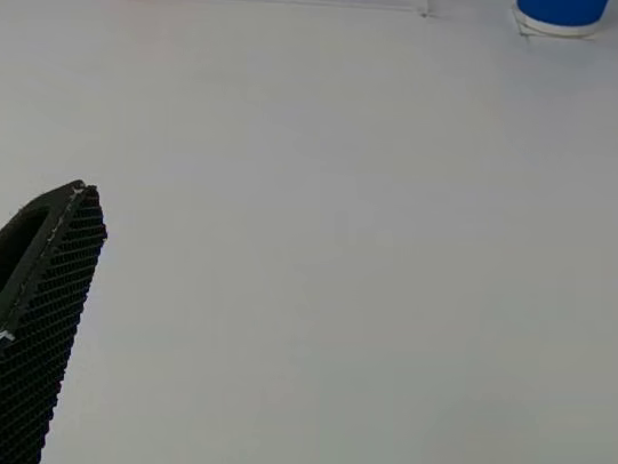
camera distance: point (382,74) less than point (472,288)? Return a boolean.
=> False
Please report the distance between the lens and point (523,80). Answer in millimetres. Reply in plain English.
=> The camera sees point (523,80) at a depth of 448 millimetres.
Estimate the distance between the camera and point (126,452). Answer in millimetres. Reply in plain English.
=> The depth of point (126,452) is 241 millimetres.
How far is point (239,100) from where the picture was taken in millimetres? Reply in plain English.
=> The camera sees point (239,100) at a depth of 415 millimetres.
